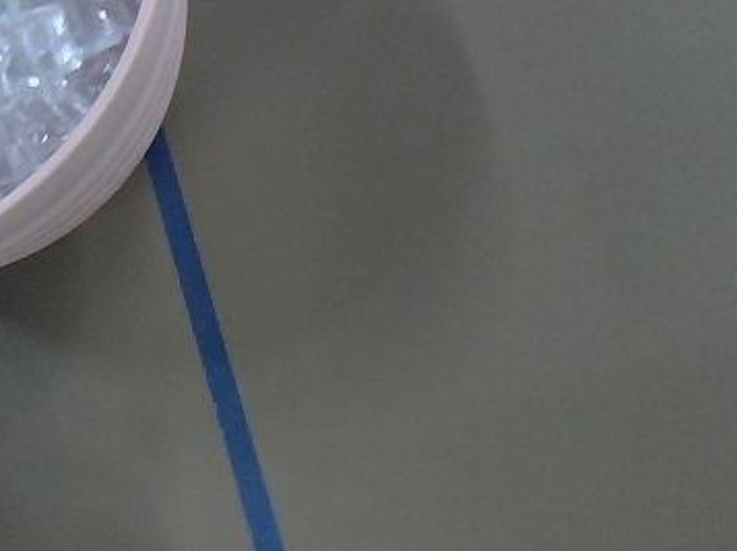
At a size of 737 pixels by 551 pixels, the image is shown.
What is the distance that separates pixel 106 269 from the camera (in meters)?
0.35

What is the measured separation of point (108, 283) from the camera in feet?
1.15

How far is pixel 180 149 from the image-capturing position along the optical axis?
0.36 m

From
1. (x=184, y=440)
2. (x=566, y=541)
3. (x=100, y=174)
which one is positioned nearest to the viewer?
(x=100, y=174)

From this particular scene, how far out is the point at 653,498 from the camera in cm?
30.7

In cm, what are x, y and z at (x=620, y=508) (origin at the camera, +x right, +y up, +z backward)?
(8.2, -7.6, -30.8)

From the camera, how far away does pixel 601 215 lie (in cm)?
33.1

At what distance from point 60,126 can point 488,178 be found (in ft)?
0.47

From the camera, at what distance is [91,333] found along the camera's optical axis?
0.35 m

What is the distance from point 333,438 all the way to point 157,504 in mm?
66

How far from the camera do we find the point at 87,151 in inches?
10.42

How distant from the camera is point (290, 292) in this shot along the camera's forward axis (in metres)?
0.34

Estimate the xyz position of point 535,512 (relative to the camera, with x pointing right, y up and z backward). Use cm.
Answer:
(5.5, -7.8, -31.1)

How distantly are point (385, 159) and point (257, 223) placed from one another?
5.1 cm

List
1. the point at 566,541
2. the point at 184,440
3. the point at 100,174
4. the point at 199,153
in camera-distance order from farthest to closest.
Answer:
the point at 199,153 > the point at 184,440 > the point at 566,541 > the point at 100,174

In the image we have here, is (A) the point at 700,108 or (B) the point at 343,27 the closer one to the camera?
(A) the point at 700,108

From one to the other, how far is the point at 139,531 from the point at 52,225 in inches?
4.39

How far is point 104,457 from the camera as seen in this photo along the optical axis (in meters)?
0.34

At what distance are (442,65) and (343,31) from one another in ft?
0.13

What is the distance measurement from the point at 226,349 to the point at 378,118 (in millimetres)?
99

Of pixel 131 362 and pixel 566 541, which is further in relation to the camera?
pixel 131 362

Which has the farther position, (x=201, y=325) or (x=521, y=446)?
(x=201, y=325)

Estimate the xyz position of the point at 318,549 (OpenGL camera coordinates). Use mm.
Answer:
(-17, -93, -317)
